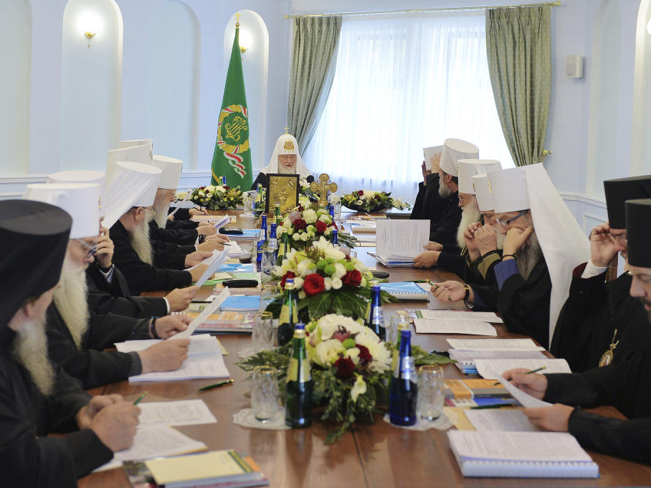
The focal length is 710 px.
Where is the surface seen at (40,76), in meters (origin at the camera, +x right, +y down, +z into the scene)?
(-2.67, -1.57, 6.70)

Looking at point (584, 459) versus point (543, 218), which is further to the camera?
point (543, 218)

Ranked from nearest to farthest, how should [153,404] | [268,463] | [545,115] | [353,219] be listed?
[268,463] < [153,404] < [353,219] < [545,115]

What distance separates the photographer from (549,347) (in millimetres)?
3066

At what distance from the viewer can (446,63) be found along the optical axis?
9858mm

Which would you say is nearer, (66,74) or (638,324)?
(638,324)

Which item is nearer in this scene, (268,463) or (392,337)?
(268,463)

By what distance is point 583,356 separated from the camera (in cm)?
295

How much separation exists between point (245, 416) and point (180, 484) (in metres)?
0.40

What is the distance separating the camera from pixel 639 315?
2.48m

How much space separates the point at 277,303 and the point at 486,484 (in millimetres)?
1103

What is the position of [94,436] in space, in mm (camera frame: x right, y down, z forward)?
(-528, 439, 1636)

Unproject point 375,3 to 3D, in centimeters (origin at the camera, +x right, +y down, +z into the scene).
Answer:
(71, -339, 1006)

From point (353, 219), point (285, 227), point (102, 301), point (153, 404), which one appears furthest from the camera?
point (353, 219)

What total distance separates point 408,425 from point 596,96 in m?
7.70

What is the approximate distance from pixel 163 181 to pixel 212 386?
311 cm

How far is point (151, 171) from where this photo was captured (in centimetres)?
356

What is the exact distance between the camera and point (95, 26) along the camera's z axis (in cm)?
749

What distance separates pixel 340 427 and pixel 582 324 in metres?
1.49

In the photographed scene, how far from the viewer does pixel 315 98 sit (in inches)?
417

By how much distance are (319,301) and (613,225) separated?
124 centimetres

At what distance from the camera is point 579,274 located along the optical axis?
2.98 meters

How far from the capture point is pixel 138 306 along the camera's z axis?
2950 mm
